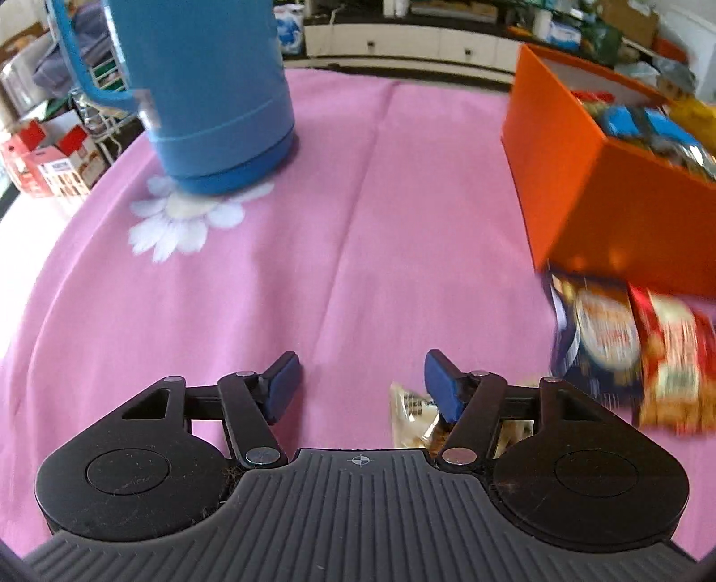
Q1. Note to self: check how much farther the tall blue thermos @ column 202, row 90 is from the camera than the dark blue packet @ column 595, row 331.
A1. ~1.3 in

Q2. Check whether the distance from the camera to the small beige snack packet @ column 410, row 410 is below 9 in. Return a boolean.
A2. True

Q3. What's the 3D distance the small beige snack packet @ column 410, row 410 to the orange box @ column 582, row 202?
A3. ~5.3 in

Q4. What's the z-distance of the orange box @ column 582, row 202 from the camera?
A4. ~5.5 in

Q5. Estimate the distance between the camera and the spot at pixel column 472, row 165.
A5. ~10.3 in

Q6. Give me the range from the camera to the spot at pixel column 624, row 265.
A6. ~6.5 in

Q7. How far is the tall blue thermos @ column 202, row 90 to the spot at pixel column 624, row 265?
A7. ~11.9 in

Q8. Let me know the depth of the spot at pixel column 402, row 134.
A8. ~11.3 in

